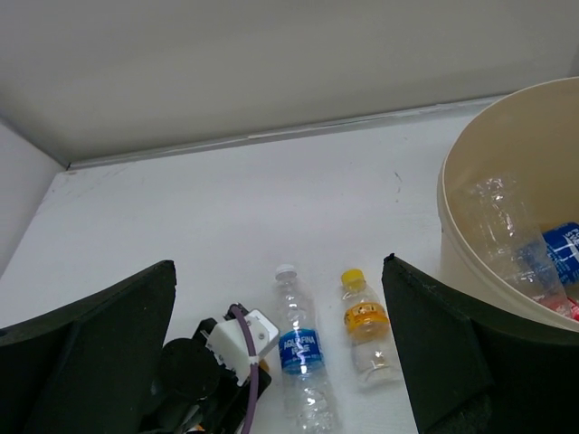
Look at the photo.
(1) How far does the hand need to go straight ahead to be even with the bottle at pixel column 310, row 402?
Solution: About 0.033 m, forward only.
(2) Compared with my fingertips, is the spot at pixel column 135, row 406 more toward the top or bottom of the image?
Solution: The spot at pixel column 135, row 406 is closer to the bottom edge than the fingertips.
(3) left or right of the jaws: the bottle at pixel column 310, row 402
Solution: That's right.
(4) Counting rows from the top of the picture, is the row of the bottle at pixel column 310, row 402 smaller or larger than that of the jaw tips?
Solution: The row number is larger for the bottle at pixel column 310, row 402.
